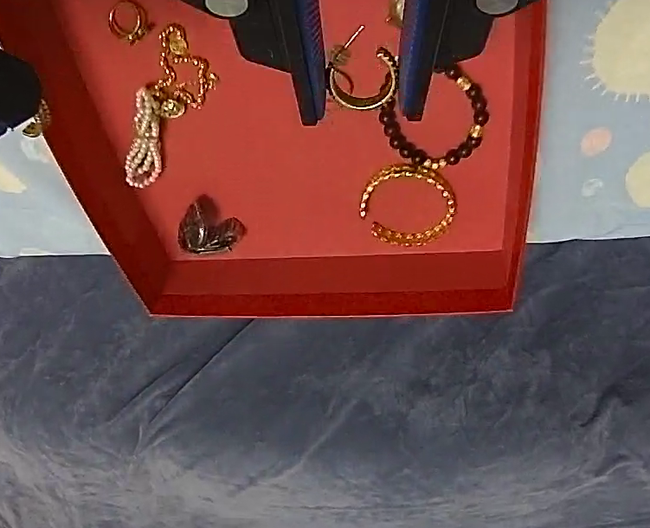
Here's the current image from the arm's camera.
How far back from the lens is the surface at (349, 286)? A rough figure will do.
The surface at (349, 286) has a depth from the camera of 341 mm.
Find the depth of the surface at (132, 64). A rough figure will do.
The surface at (132, 64) is at a depth of 264 mm.
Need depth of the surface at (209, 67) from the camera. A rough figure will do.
The surface at (209, 67) sits 263 mm from the camera.
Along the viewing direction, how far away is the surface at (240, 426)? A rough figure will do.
From where the picture was taken, the surface at (240, 426) is about 751 mm away.
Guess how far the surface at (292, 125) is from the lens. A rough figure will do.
The surface at (292, 125) sits 286 mm from the camera.
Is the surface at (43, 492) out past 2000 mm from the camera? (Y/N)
N
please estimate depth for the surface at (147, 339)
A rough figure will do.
Relative to the camera, the surface at (147, 339) sits at a depth of 829 mm.
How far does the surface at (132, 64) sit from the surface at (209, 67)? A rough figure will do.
Measured in 3D, the distance from the surface at (209, 67) to the surface at (132, 64) is 44 mm.
